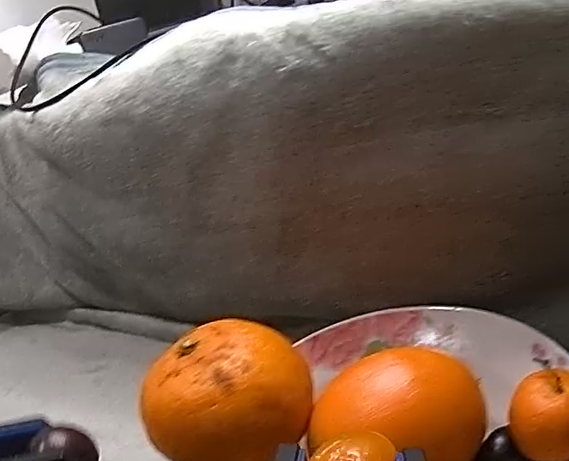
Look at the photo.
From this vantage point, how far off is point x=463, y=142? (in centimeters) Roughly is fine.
22 cm.

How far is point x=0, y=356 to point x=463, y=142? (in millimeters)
434 mm.

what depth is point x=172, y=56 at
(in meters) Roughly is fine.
0.28 m.

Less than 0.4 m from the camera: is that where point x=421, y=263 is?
Yes.

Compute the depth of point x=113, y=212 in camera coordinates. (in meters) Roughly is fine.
0.34 m.

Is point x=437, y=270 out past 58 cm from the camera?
No.

